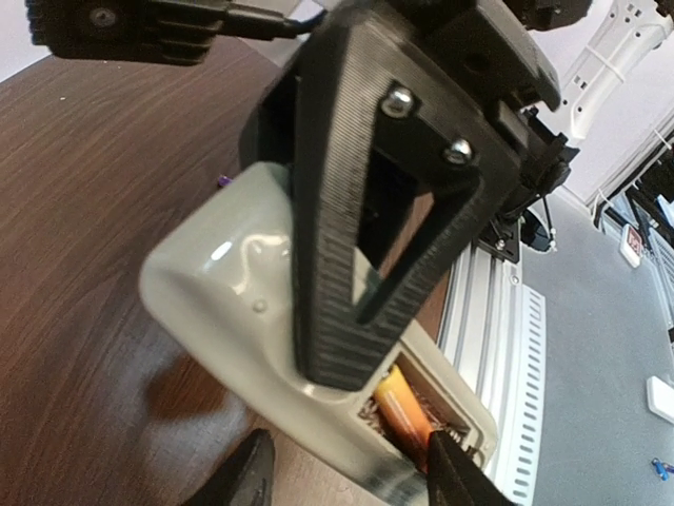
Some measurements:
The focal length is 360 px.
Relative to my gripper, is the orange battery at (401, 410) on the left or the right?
right
